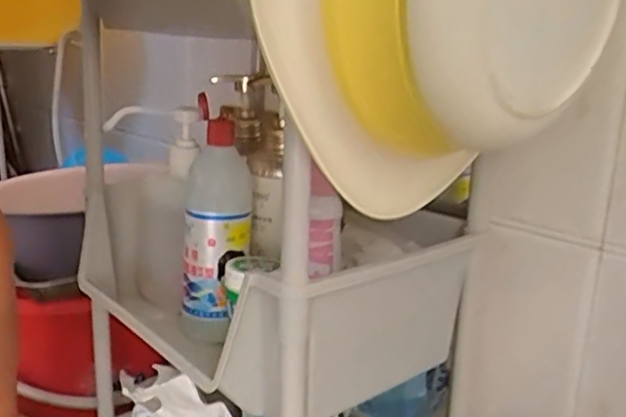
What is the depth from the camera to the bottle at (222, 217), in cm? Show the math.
Opposite edges: (204, 91), (196, 339)
Actual size across the view: about 20.9 cm
Size in pixels = sqrt((204 - 196)^2 + (339 - 91)^2) = 248 px
Focal length: about 640 px
Depth = focal length * actual size / size in pixels = 640 * 20.9 / 248 = 53.9 cm
